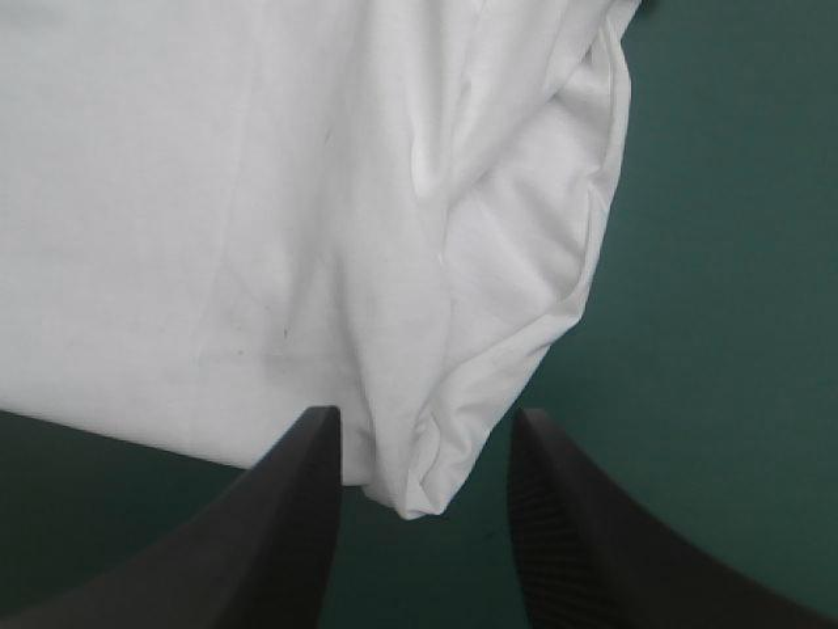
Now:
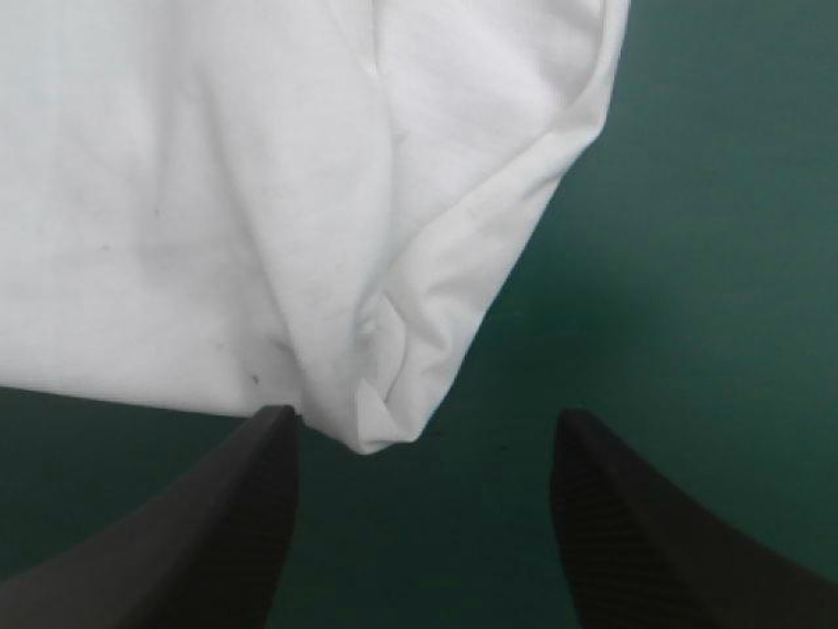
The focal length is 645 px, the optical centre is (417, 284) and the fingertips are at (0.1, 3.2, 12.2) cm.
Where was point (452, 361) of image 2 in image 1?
[469, 461]
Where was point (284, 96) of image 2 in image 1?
[391, 273]
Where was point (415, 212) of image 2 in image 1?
[455, 355]
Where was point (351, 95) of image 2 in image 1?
[430, 276]
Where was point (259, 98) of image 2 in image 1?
[375, 273]
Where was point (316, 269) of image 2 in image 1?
[396, 384]
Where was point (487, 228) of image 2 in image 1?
[501, 372]
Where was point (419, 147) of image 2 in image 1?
[463, 311]
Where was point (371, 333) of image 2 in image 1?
[422, 432]
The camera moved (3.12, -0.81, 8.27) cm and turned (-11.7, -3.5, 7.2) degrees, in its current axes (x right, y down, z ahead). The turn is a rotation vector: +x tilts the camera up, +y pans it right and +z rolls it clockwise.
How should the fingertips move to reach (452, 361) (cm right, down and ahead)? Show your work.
In image 1: (469, 461)
Lens distortion: small
Without the rotation = (469, 461) rotated by (11.7, 3.5, -7.2) degrees = (520, 316)
Shift in x = 520 - 452 = 68 px
Pixels from centre = 520 - 417 = 103 px
Depth = (focal length * move right - pixels from centre * move ahead) / shift = (645 * 3.12 - 103 * 8.27) / 68 = (2012.4 - 851.81) / 68 = 1160.59 / 68 = 17.1 cm
Right of the camera = (x - centre x) * depth / focal length = (452 - 417) * 17.1 / 645 = 0.9 cm
Down from the camera = (y - centre y) * depth / focal length = (361 - 284) * 17.1 / 645 = 2.0 cm
Offset = (right, down, depth) - fingertips = (0.9, 2.0, 17.1) - (0.1, 3.2, 12.2) = (0.8, -1.2, 4.9) cm
Between the fingers? no
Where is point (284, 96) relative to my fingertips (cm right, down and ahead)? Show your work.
In image 1: (391, 273)
Lens distortion: small
Without the rotation = (391, 273) rotated by (11.7, 3.5, -7.2) degrees = (421, 140)
Shift in x = 421 - 284 = 137 px
Pixels from centre = 421 - 417 = 4 px
Depth = (focal length * move right - pixels from centre * move ahead) / shift = (645 * 3.12 - 4 * 8.27) / 137 = (2012.4 - 33.08) / 137 = 1979.32 / 137 = 14.4 cm
Right of the camera = (x - centre x) * depth / focal length = (284 - 417) * 14.4 / 645 = -3.0 cm
Down from the camera = (y - centre y) * depth / focal length = (96 - 284) * 14.4 / 645 = -4.2 cm
Offset = (right, down, depth) - fingertips = (-3.0, -4.2, 14.4) - (0.1, 3.2, 12.2) = (-3.1, -7.4, 2.2) cm
Between the fingers? no
